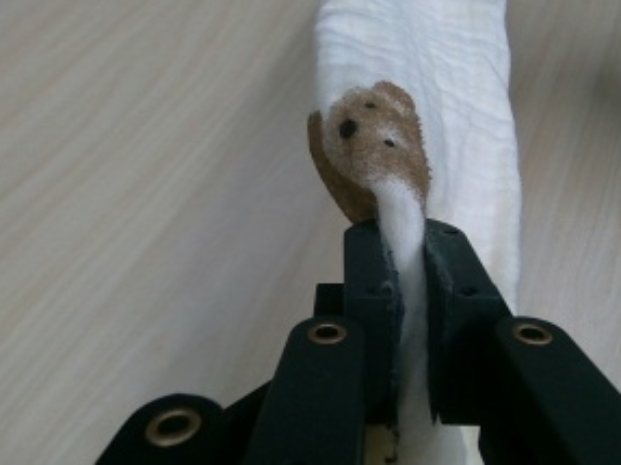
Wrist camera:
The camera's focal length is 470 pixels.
Depth estimate for the point at column 243, row 137, please. Answer in a sentence. The point at column 243, row 137 is at a depth of 274 millimetres.
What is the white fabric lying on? The white fabric is lying on a pale surface with a wood-grain pattern.
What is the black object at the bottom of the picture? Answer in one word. Gripper
Depth estimate for the table at pixel column 63, row 187, please. Answer in a sentence. From the viewpoint of this photo, the table at pixel column 63, row 187 is 256 millimetres away.
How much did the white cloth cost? I can't tell the cloth's price from the photo.
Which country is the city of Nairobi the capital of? Nairobi is the capital of Kenya.
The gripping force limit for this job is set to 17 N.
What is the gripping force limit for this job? The gripping force limit is 17 N.
Guess how far the point at column 18, row 111 is from the lens. Answer in a sentence. The point at column 18, row 111 appears at a camera distance of 277 millimetres.
Estimate the distance that separates the table at pixel column 63, row 187 and the point at column 172, row 375. Answer in a sentence. The distance from the table at pixel column 63, row 187 to the point at column 172, row 375 is 116 millimetres.
